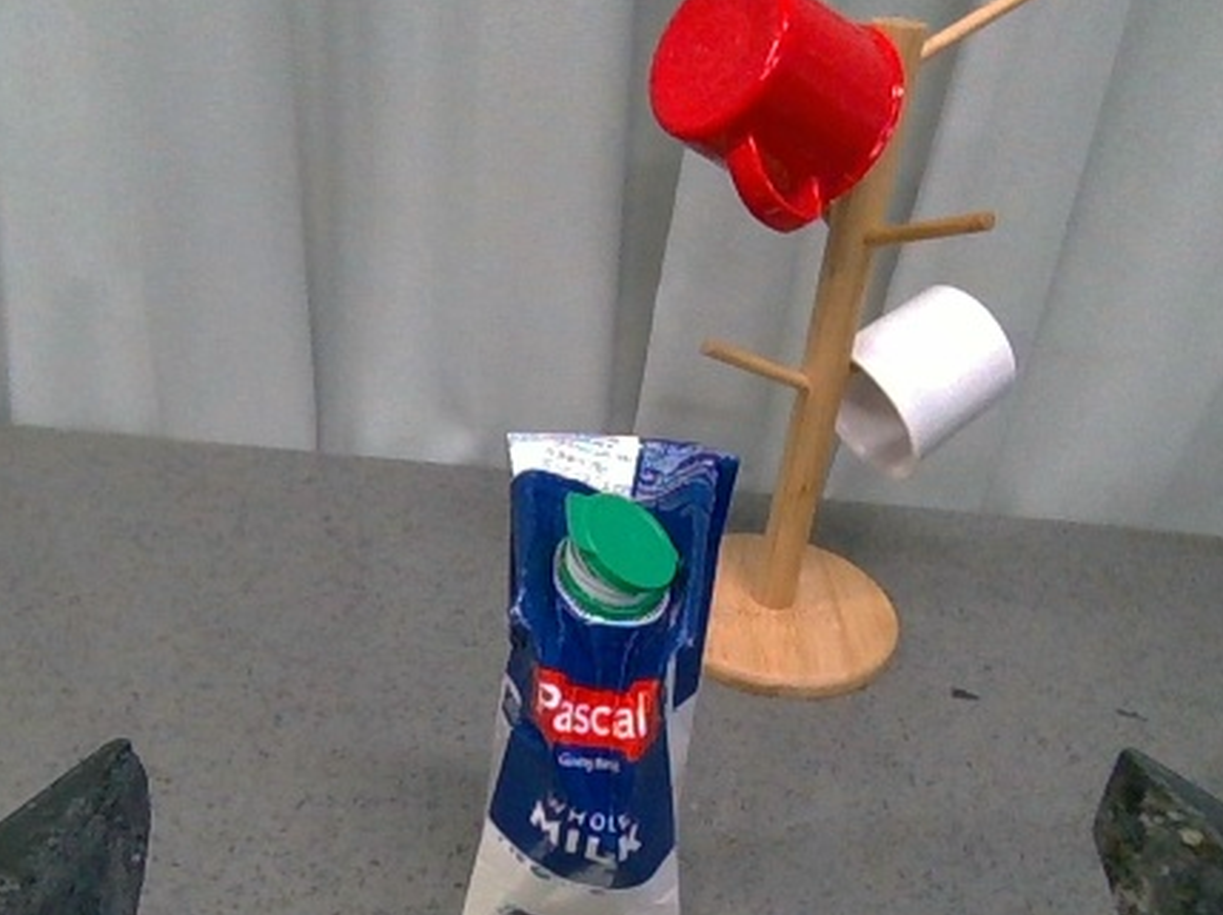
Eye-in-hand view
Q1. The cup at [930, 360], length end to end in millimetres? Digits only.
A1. 87

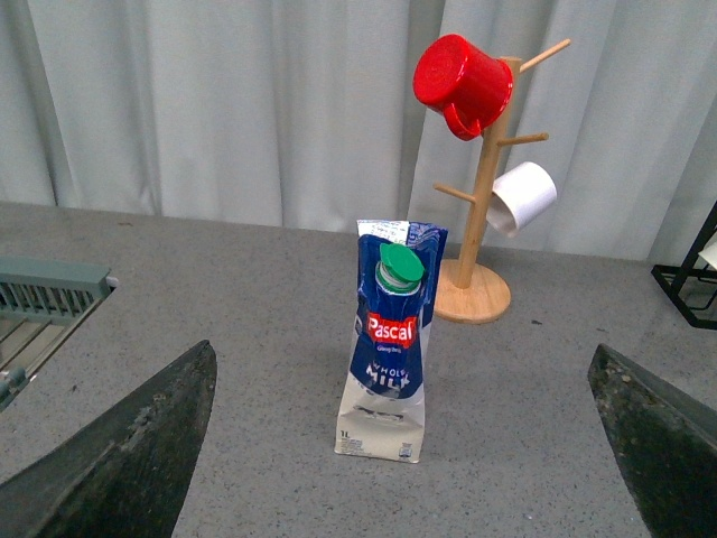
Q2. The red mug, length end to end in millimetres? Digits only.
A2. 93

